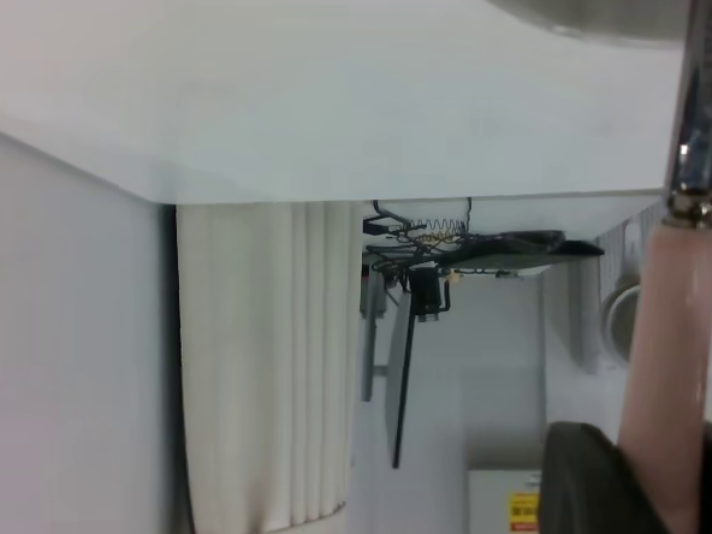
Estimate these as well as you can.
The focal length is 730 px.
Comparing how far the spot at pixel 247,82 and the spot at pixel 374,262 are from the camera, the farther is the spot at pixel 374,262.
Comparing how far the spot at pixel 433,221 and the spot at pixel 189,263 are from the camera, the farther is the spot at pixel 433,221.
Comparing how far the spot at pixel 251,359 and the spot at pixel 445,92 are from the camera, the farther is the spot at pixel 251,359.
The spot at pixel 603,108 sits 35 centimetres from the camera.
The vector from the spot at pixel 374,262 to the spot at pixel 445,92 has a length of 76 centimetres.
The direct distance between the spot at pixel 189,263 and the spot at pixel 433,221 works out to 34 centimetres.
